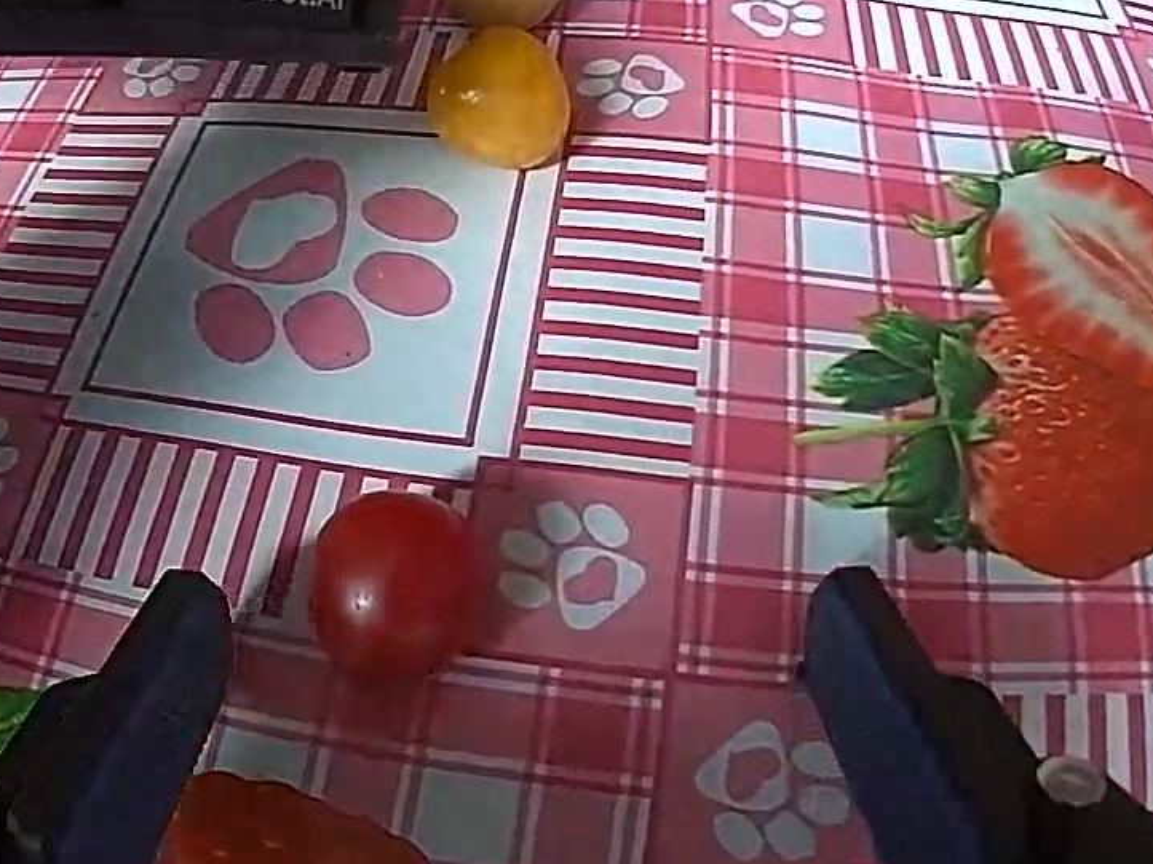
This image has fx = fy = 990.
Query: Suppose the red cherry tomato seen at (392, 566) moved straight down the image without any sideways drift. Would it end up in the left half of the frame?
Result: yes
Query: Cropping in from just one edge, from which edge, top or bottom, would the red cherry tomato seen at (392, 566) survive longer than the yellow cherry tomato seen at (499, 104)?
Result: top
